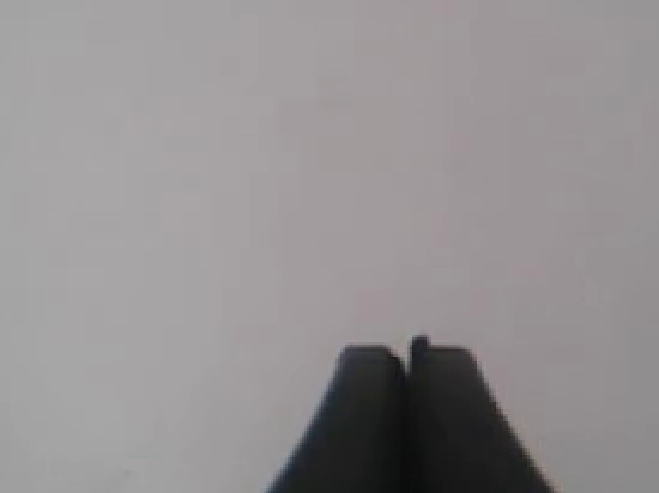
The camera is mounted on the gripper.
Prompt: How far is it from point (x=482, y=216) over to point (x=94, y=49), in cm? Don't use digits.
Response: ten centimetres

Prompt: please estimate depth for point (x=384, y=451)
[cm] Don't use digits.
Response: ten centimetres

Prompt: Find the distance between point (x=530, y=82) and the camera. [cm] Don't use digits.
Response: twenty-seven centimetres

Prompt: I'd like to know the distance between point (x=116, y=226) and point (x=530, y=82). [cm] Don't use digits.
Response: ten centimetres

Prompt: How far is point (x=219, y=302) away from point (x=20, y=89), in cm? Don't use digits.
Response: seven centimetres

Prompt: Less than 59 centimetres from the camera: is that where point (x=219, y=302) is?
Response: yes

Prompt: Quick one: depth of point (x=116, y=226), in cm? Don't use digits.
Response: twenty-eight centimetres

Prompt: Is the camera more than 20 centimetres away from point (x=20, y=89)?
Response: yes

